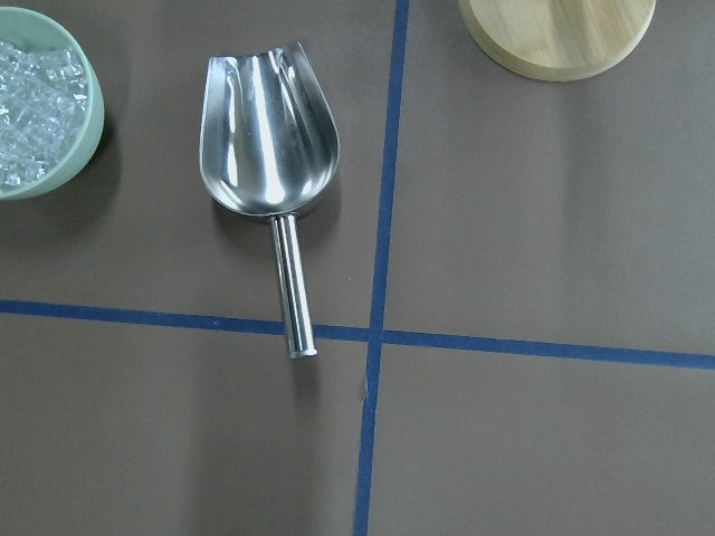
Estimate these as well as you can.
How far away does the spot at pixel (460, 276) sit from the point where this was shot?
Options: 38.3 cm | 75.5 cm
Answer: 38.3 cm
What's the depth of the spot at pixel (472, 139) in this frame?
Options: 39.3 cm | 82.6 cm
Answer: 39.3 cm
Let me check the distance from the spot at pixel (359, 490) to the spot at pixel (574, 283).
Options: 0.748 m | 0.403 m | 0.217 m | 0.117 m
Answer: 0.217 m
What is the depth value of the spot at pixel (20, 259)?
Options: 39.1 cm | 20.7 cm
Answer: 39.1 cm
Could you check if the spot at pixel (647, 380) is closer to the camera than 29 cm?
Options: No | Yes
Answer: No
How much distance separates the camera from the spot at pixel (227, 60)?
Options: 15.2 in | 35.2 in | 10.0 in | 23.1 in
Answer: 15.2 in
